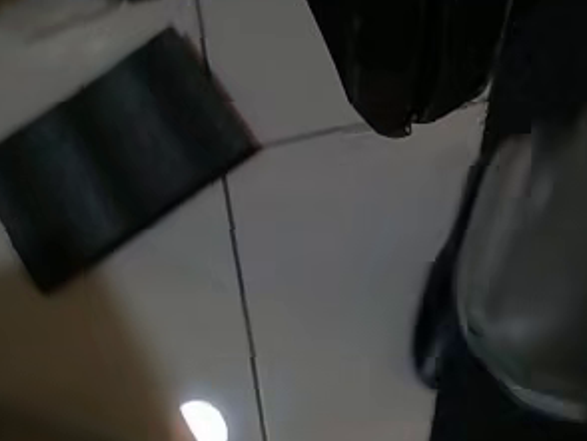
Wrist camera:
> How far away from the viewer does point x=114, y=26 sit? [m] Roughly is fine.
0.74 metres
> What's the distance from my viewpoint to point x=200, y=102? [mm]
741 millimetres
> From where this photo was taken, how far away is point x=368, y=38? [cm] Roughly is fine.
8 centimetres
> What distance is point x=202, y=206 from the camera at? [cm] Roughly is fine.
74 centimetres
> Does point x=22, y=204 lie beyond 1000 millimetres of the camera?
nope
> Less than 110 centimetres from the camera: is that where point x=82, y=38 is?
yep
